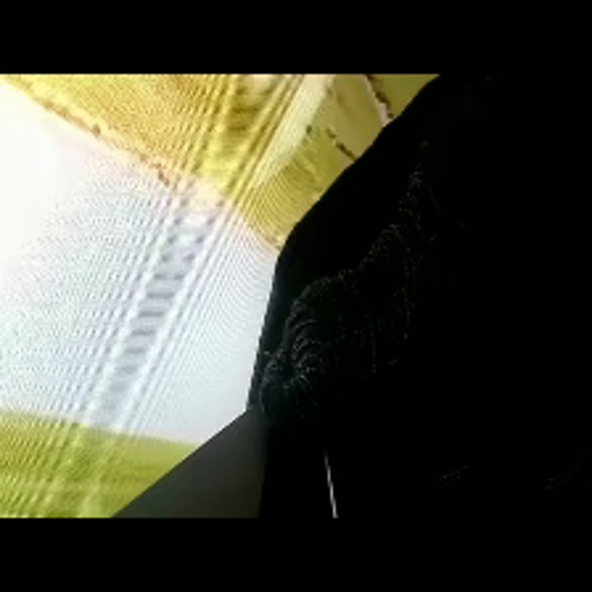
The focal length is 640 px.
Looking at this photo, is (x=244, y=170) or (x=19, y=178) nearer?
(x=19, y=178)

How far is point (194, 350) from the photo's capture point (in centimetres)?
18.8

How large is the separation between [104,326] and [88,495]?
4.7 centimetres

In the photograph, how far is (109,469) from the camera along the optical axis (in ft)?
0.57

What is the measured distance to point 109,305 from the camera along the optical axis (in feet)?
0.53

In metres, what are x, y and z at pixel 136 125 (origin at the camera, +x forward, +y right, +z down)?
(0.151, -0.033, -0.043)

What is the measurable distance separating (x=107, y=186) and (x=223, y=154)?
3.9cm

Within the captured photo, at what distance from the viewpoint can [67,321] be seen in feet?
0.50

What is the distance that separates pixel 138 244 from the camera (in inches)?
6.36

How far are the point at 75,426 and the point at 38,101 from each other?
7.9cm

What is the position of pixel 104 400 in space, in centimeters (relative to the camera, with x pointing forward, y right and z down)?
(16.7, -4.5, 2.5)

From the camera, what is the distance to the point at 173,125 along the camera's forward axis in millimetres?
160

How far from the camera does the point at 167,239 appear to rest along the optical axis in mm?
169

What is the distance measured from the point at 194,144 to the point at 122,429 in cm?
8.0

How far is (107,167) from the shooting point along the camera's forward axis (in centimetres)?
14.8

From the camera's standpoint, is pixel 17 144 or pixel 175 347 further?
pixel 175 347

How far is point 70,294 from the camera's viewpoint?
150 mm

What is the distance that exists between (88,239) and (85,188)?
0.039ft

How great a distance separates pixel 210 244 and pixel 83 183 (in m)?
0.05

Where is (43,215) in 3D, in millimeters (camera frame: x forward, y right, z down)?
(139, -51, -20)
